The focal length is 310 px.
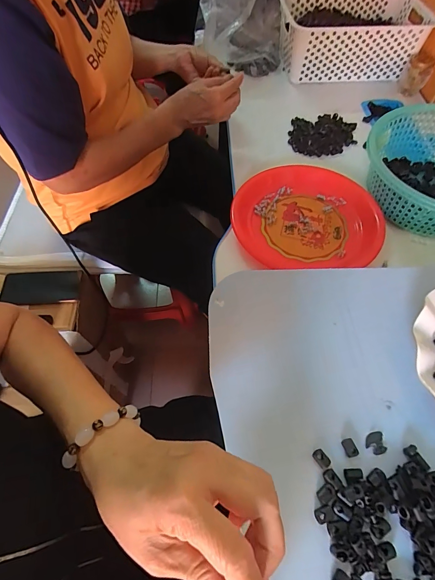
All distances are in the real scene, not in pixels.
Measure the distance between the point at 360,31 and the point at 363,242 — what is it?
0.45m

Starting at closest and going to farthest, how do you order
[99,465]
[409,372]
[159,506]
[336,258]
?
1. [159,506]
2. [99,465]
3. [409,372]
4. [336,258]

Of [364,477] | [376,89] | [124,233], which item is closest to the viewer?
[364,477]

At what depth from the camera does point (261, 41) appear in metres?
0.71

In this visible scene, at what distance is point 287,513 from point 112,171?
538 millimetres

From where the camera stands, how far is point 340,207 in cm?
52.2

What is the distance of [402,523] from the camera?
0.894 ft

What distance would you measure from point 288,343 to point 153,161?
0.45 metres

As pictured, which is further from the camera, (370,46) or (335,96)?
(335,96)

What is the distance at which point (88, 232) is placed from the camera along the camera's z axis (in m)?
0.61

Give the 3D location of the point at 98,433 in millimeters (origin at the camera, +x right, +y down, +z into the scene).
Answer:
(-90, 108, 237)

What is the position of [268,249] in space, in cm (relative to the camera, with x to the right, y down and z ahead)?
(7.8, -6.3, 48.5)

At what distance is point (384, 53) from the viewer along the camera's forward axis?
64.9cm

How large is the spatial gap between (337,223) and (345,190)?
58mm

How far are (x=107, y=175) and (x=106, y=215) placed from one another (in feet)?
0.29

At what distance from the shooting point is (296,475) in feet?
0.94

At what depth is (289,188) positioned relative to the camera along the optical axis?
0.54 metres

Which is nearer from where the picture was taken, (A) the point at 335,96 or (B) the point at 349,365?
(B) the point at 349,365

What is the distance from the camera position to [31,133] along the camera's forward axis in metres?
0.43

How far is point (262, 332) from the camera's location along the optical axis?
35.7 centimetres

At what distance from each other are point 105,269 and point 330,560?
2.052ft

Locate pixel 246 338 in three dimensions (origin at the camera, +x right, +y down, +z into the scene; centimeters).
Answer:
(3.3, 5.4, 35.4)

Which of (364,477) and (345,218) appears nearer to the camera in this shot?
(364,477)
